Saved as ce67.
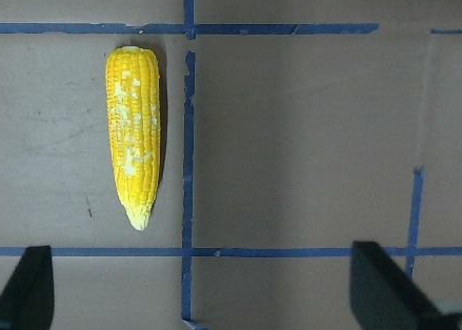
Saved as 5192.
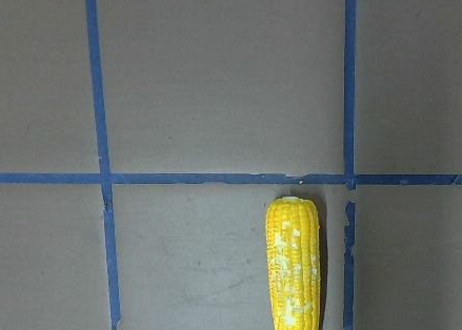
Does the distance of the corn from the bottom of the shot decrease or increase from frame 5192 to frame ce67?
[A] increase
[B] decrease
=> A
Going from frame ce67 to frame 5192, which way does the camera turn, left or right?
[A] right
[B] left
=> B
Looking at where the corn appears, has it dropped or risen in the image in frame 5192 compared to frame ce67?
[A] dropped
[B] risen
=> A
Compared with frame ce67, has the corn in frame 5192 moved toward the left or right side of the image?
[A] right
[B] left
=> A
